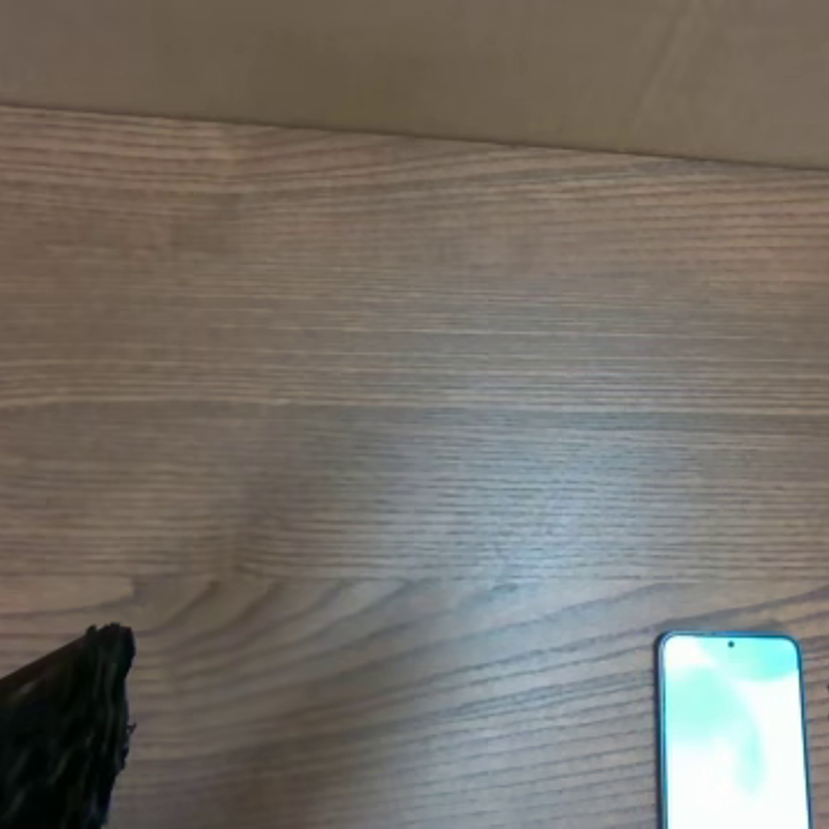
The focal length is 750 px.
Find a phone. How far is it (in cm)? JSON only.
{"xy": [731, 691], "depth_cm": 37.7}
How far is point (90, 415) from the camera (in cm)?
37.8
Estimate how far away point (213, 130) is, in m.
0.43
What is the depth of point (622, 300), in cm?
43.3
